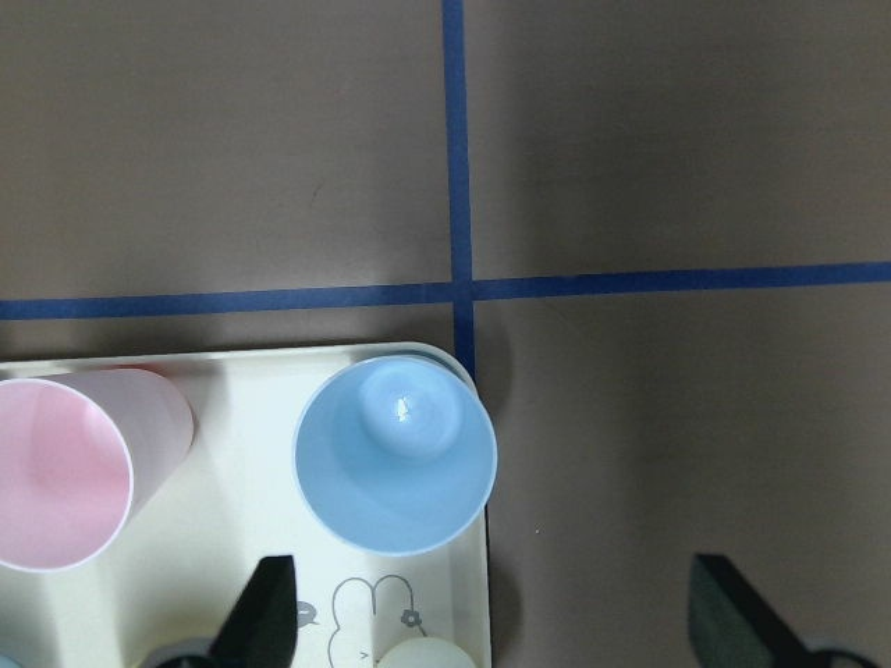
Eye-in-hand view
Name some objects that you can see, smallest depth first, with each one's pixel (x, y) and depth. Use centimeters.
- pink plastic cup: [82, 452], 30.3 cm
- blue plastic cup: [396, 455], 32.0 cm
- white tray: [176, 571], 33.0 cm

